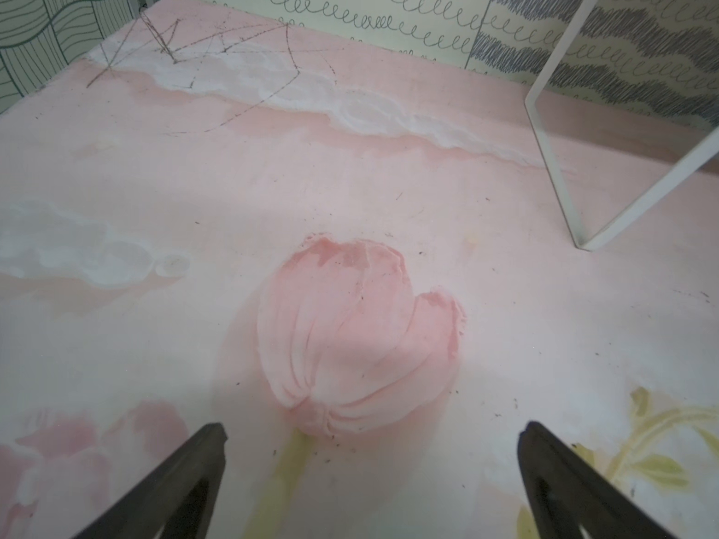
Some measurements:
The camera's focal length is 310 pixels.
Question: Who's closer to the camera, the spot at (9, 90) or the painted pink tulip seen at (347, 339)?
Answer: The painted pink tulip seen at (347, 339)

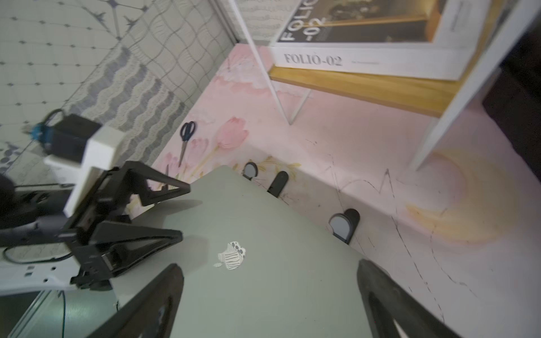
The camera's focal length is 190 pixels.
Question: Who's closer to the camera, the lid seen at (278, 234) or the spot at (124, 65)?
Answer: The lid seen at (278, 234)

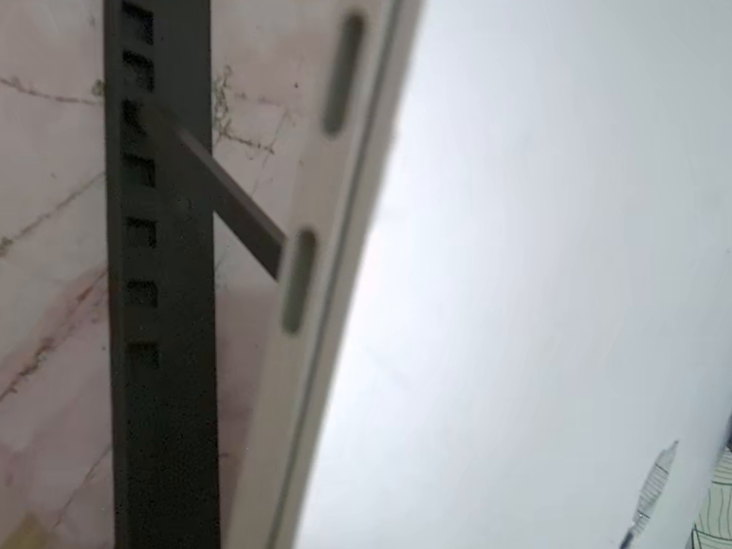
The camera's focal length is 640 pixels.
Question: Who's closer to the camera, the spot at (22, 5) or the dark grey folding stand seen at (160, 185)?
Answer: The spot at (22, 5)

